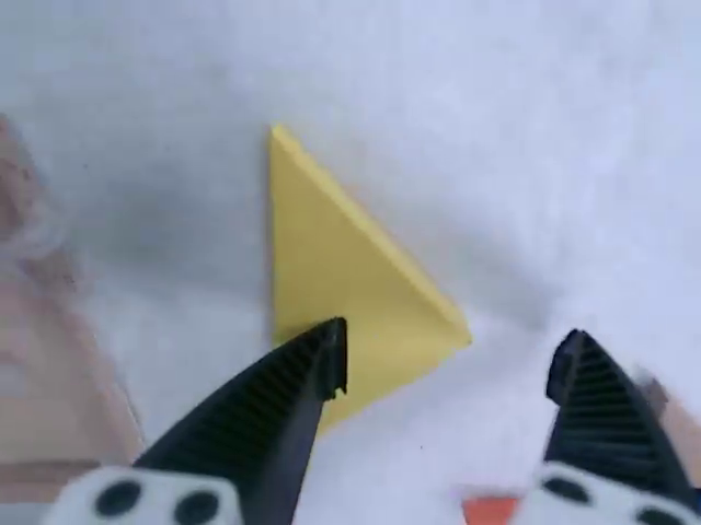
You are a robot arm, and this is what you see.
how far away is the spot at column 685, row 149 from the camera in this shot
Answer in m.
0.092 metres
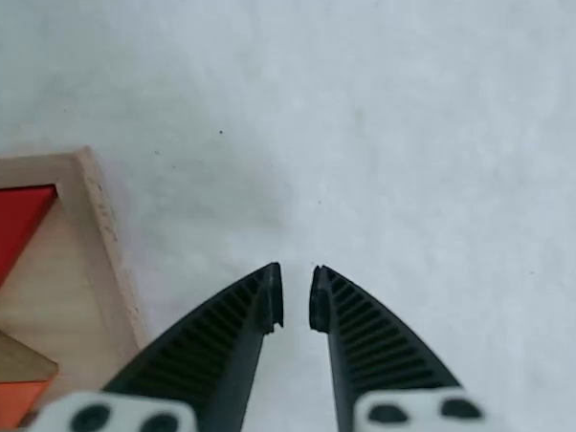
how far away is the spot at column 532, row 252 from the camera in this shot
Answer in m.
0.137 metres
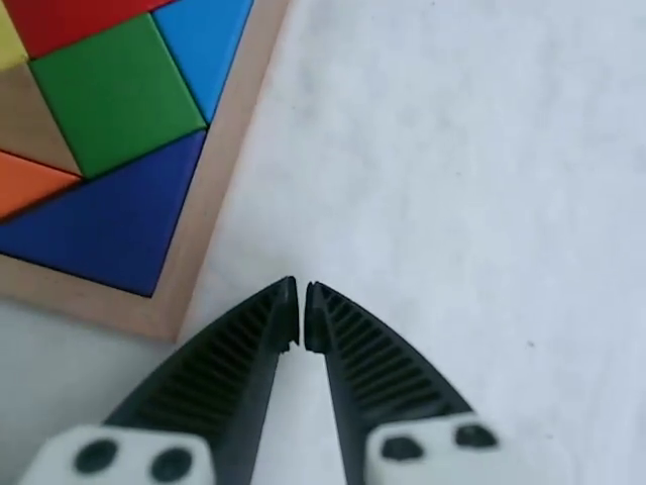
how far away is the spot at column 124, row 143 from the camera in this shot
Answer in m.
0.120 metres
